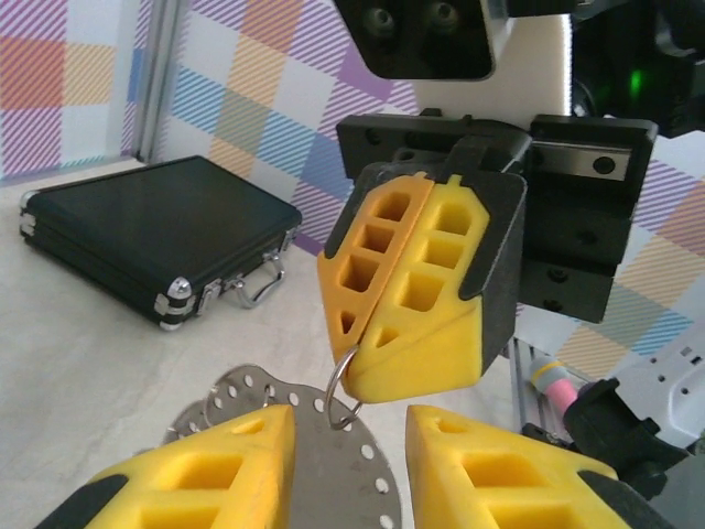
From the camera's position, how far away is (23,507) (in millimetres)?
277

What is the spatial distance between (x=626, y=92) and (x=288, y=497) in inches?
8.32

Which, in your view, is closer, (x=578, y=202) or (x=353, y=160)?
(x=578, y=202)

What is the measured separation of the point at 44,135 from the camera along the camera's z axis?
608 mm

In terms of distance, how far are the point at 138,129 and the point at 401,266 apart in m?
0.80

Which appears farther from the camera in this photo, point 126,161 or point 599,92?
point 126,161

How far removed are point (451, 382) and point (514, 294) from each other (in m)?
0.04

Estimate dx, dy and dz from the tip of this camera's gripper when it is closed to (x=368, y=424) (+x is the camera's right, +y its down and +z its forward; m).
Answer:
(0.022, 0.131, 0.358)

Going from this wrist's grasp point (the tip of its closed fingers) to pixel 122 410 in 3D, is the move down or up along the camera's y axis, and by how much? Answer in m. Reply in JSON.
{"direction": "down", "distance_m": 0.085}

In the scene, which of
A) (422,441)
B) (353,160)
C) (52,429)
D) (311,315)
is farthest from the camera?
(311,315)

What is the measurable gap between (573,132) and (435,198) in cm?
4.8

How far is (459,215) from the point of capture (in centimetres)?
12.1

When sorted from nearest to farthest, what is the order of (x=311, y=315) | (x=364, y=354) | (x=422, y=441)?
(x=422, y=441) → (x=364, y=354) → (x=311, y=315)

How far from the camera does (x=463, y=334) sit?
0.352 ft

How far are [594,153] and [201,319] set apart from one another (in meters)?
0.44

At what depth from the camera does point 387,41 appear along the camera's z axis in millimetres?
120

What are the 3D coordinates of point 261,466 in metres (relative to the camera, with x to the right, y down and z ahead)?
(-0.013, 0.031, 0.067)

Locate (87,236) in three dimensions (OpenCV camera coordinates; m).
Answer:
(-0.258, -0.029, 0.429)

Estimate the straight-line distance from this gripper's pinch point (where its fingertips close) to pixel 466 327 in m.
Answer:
0.04

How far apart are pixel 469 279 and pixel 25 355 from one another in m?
0.40

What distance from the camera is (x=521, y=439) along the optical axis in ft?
0.24

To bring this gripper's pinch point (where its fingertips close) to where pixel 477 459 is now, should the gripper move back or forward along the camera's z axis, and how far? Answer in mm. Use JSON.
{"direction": "back", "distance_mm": 21}

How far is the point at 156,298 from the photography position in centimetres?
42.2

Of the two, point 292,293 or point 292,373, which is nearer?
point 292,373

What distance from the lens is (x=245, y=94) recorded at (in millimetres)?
726

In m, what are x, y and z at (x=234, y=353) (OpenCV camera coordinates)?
(-0.119, 0.093, 0.460)

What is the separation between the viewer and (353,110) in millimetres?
687
